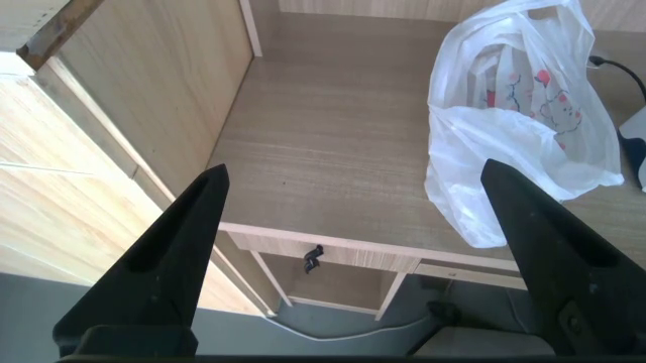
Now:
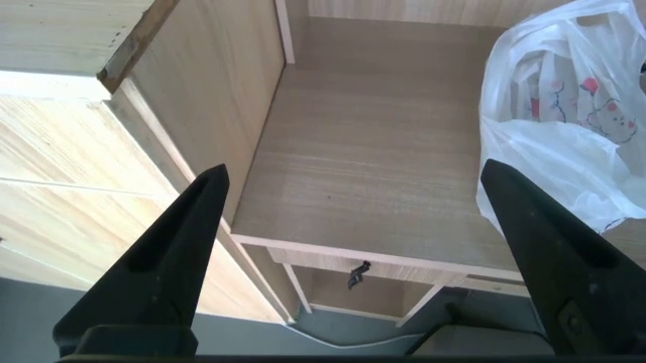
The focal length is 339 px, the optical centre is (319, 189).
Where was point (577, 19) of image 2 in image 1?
[528, 12]
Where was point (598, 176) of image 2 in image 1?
[527, 159]
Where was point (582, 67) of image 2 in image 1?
[536, 59]
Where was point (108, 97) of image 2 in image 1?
[32, 73]
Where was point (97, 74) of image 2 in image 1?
[17, 49]
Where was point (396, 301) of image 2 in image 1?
[372, 294]
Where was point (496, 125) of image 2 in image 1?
[441, 112]
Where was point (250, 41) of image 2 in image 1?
[208, 32]
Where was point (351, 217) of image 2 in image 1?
[304, 202]
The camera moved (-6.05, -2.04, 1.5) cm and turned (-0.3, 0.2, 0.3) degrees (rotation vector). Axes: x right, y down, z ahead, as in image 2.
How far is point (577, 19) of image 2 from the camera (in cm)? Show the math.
Match in image 1: (528, 12)
Lens distortion: small
With the camera's turn undone = (528, 12) rotated by (0.3, -0.2, -0.3) degrees = (526, 9)
Shift in x = 526 - 577 = -51 px
Pixels from centre = 526 - 319 = 207 px
Depth = (focal length * move right - pixels from centre * move ahead) / shift = (339 * (-6.05) - 207 * 1.5) / (-51) = (-2050.95 - 310.5) / (-51) = -2361.45 / (-51) = 46.3 cm
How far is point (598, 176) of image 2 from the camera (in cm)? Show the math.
Match in image 1: (527, 159)
Lens distortion: small
With the camera's turn undone = (527, 159) rotated by (0.3, -0.2, -0.3) degrees = (525, 156)
Shift in x = 525 - 598 = -73 px
Pixels from centre = 525 - 319 = 206 px
Depth = (focal length * move right - pixels from centre * move ahead) / shift = (339 * (-6.05) - 206 * 1.5) / (-73) = (-2050.95 - 309) / (-73) = -2359.95 / (-73) = 32.3 cm
